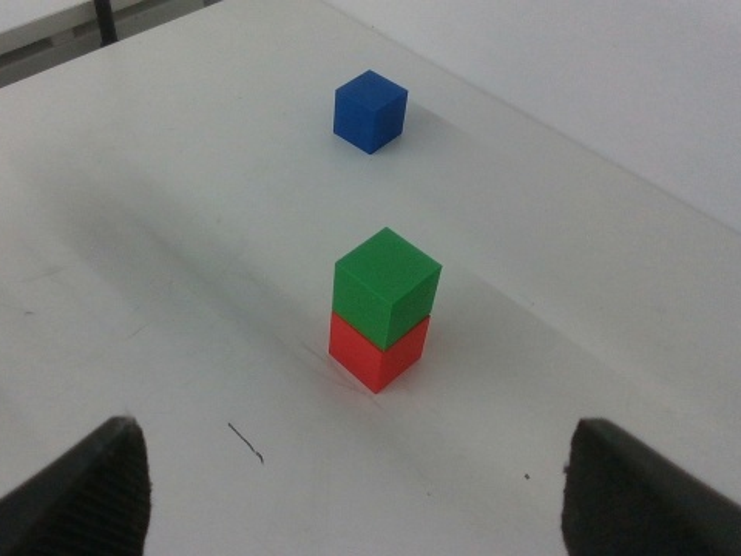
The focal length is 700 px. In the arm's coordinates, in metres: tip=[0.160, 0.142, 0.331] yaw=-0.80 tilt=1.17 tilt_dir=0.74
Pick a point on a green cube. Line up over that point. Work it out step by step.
Green cube: pixel (386, 280)
Going straight down, the gripper lands: below the picture
Error right in the picture ~ 0.045 m
Error up in the picture ~ 0.262 m
Picture right, in the arm's axes = (cos(yaw), sin(yaw)) = (cos(-0.80), sin(-0.80)) = (0.697, -0.717)
Picture up, in the arm's axes = (-sin(yaw), cos(yaw)) = (0.717, 0.697)
Move = error right * picture right + error up * picture up = 0.045 * (0.697, -0.717) + 0.262 * (0.717, 0.697) = (0.219, 0.150) m
New position = tip + move = (0.160, 0.142) + (0.219, 0.150) = (0.379, 0.292) m
Distance to move = sqrt(0.219**2 + 0.150**2) = 0.265 m
Lined up already (within 0.02 m)? 0.265 >= 0.02, so no
